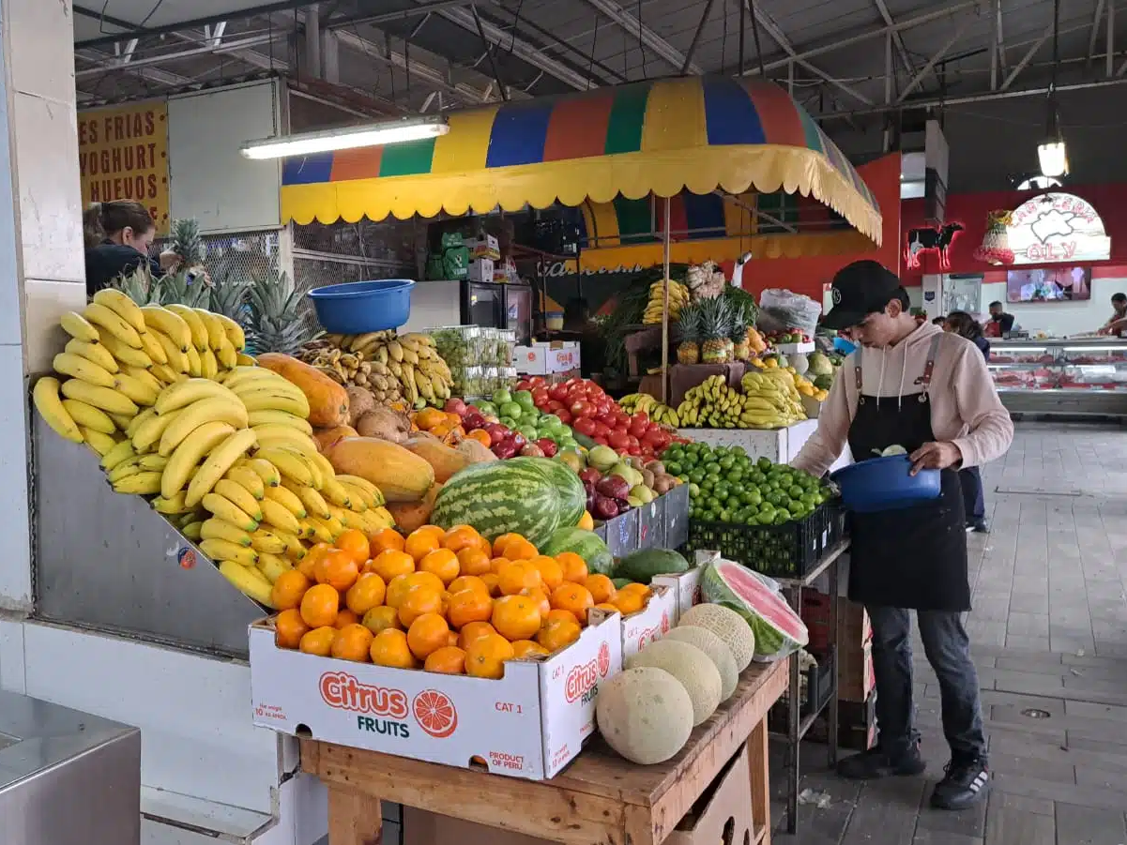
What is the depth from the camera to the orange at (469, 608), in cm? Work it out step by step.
Opposite edges: (446, 608), (492, 608)
True size across the view ≈ 9.4 cm
Size in the image = 492 - 446 = 46 px
Focal length ≈ 970 px
Depth = focal length · true size / size in the image = 970 · 9.4 / 46 = 198.2 cm
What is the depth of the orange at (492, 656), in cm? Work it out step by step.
Opposite edges: (466, 655), (513, 655)
True size across the view ≈ 8.9 cm
Size in the image = 513 - 466 = 47 px
Depth = focal length · true size / size in the image = 970 · 8.9 / 47 = 183.7 cm
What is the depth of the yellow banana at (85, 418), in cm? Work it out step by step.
Opposite edges: (63, 406), (116, 428)
True size across the view ≈ 14.9 cm
Size in the image = √((116 - 63)² + (428 - 406)²) = 57 px
Depth = focal length · true size / size in the image = 970 · 14.9 / 57 = 253.6 cm
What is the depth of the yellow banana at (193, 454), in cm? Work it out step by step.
Opposite edges: (224, 422), (160, 493)
True size across the view ≈ 23.2 cm
Size in the image = √((224 - 160)² + (493 - 422)²) = 96 px
Depth = focal length · true size / size in the image = 970 · 23.2 / 96 = 234.4 cm
